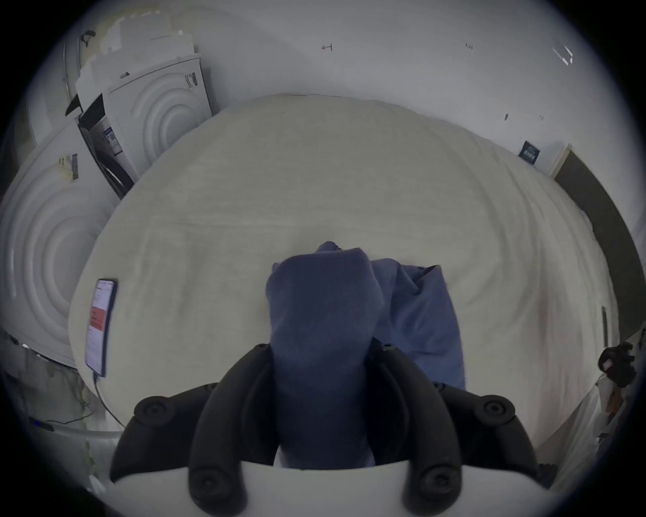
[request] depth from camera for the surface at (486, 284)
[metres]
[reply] Estimated at 0.194 metres.
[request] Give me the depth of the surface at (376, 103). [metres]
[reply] I'd estimate 0.609 metres.
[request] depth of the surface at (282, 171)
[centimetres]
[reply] The surface at (282, 171) sits about 29.7 centimetres away.
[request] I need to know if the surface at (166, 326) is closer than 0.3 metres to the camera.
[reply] Yes.
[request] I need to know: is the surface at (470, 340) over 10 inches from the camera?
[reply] No.
